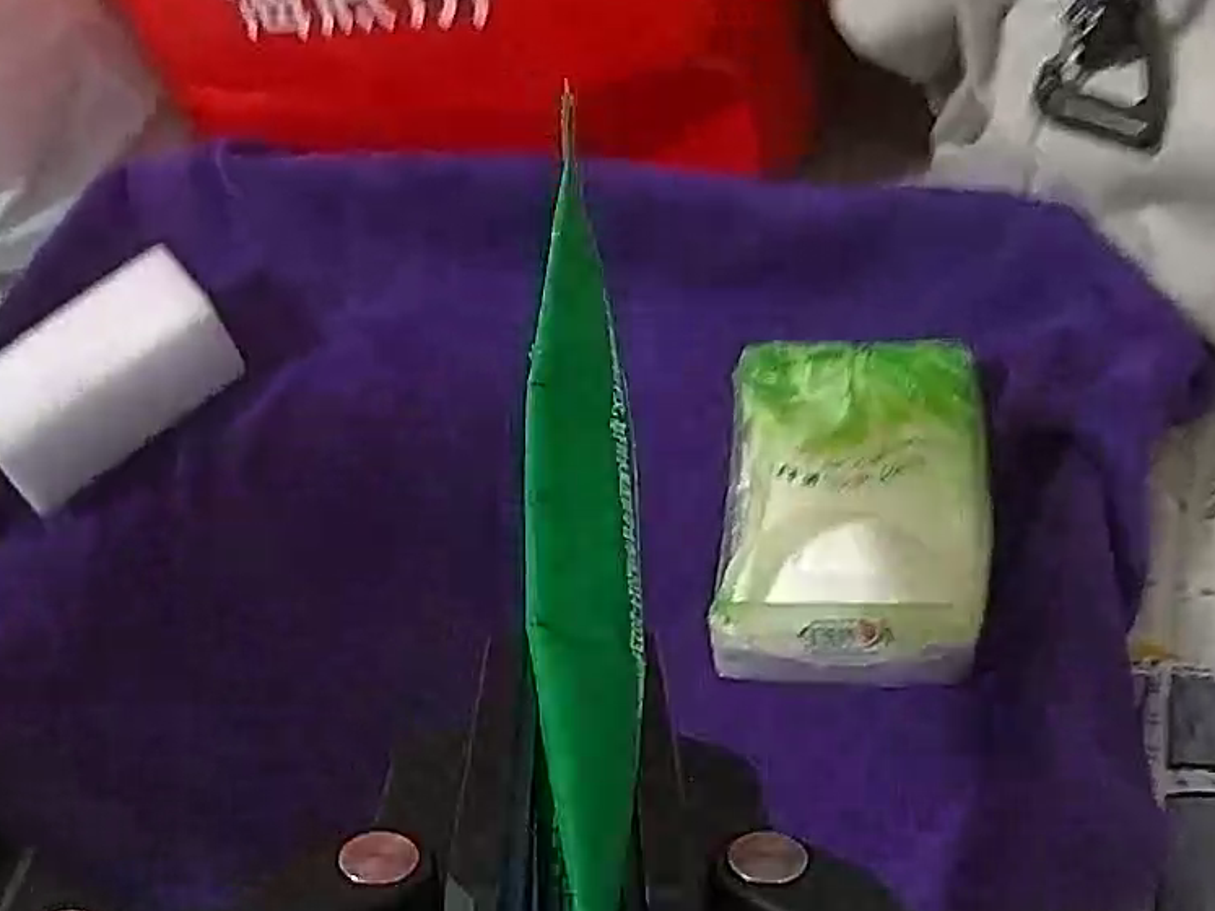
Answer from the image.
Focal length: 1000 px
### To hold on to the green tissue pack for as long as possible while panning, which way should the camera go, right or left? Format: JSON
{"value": "right"}

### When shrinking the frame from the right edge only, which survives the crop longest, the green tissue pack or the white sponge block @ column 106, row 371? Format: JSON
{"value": "the white sponge block"}

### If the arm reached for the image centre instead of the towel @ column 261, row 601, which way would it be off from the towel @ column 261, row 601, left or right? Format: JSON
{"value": "right"}

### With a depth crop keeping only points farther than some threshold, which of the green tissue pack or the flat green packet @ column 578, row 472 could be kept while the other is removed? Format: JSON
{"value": "the green tissue pack"}

